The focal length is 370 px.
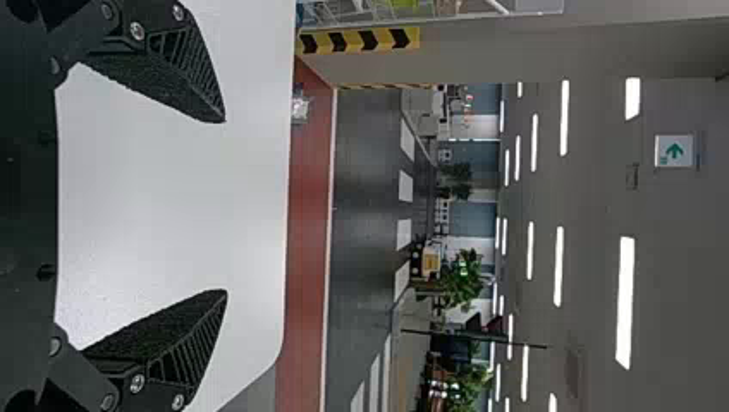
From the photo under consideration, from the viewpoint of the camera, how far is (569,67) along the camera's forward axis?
2.395 meters

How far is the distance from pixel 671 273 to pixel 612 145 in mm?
1754

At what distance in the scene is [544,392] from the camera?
640.8cm

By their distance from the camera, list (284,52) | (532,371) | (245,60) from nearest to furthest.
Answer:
1. (245,60)
2. (284,52)
3. (532,371)

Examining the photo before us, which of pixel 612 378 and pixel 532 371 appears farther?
pixel 532 371

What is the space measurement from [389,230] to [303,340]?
3.305 m

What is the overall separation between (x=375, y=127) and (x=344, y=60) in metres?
2.362

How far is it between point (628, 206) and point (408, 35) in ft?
9.735

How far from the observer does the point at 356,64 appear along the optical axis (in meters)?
2.526

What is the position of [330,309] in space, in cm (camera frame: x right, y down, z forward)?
(-35.1, 94.6, 334.1)

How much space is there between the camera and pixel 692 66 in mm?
2287

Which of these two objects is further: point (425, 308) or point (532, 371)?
point (425, 308)

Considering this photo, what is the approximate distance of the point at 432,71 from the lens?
258.1 centimetres

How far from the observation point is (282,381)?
2.481 metres

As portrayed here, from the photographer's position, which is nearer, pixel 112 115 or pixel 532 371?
pixel 112 115

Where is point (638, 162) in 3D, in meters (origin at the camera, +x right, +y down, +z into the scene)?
(2.531, -0.399, 3.486)

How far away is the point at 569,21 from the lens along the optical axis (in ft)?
6.344

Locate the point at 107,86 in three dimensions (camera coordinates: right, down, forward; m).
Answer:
(-0.201, -0.091, 0.284)

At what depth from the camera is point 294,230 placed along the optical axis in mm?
2615

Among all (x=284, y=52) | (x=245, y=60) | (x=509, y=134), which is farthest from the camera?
(x=509, y=134)

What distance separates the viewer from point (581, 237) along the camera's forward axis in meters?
5.029

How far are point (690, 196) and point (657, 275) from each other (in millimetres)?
762

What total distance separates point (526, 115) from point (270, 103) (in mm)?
9237
